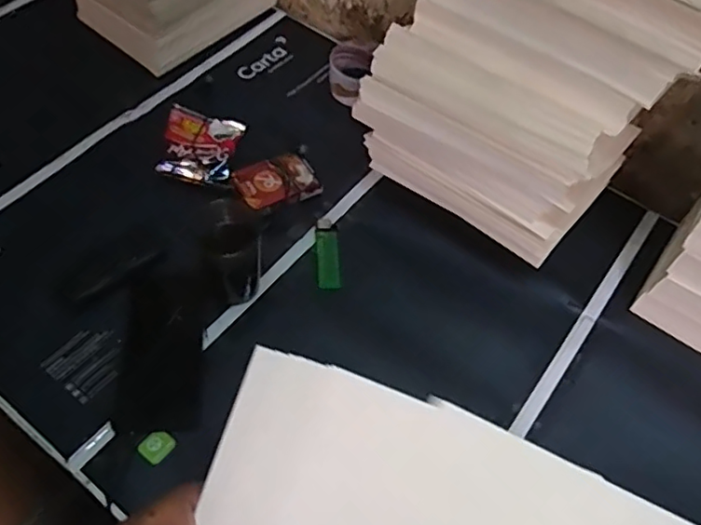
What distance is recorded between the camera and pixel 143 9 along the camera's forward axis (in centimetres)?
73.9

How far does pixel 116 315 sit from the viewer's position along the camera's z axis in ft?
1.94

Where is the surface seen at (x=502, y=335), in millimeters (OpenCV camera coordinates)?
(154, 74, 604)

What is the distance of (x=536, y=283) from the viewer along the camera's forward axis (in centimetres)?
64.0

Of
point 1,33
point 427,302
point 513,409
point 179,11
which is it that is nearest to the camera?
point 513,409

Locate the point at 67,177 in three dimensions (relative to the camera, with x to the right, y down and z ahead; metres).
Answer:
(-0.328, -0.099, 0.696)

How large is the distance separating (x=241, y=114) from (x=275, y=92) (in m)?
0.05

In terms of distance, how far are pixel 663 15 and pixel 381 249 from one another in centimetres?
33.2

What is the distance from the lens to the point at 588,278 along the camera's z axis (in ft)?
2.12

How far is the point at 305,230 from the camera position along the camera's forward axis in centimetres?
67.2

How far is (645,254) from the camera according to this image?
67.1cm

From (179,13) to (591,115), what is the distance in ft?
1.74

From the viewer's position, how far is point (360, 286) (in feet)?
2.05

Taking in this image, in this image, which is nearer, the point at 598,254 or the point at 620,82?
the point at 620,82

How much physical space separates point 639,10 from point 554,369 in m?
0.32

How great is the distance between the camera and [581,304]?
0.63 meters

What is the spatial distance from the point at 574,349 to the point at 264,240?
1.110ft

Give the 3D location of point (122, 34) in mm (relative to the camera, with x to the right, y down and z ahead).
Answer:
(-297, -297, 780)

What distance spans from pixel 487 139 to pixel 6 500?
0.91 metres

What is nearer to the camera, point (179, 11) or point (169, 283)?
point (169, 283)

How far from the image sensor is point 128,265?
62.4 centimetres

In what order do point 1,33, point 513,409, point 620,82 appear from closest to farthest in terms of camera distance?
point 620,82, point 513,409, point 1,33
